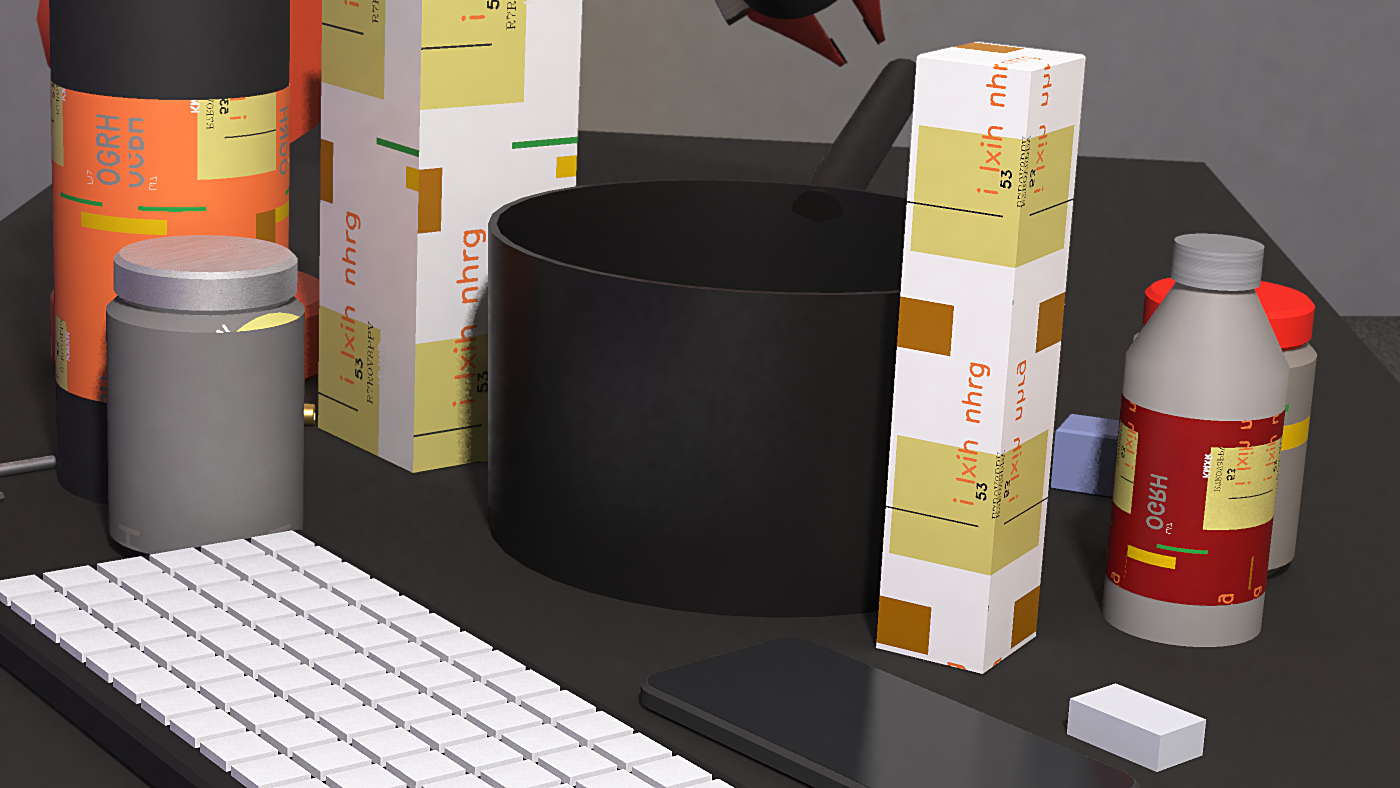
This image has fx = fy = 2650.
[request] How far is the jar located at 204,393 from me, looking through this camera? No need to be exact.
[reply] 910 mm.
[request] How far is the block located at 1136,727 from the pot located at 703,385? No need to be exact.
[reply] 189 mm.
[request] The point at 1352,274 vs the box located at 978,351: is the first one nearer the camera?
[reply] No.
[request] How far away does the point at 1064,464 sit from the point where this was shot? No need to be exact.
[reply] 1067 mm.
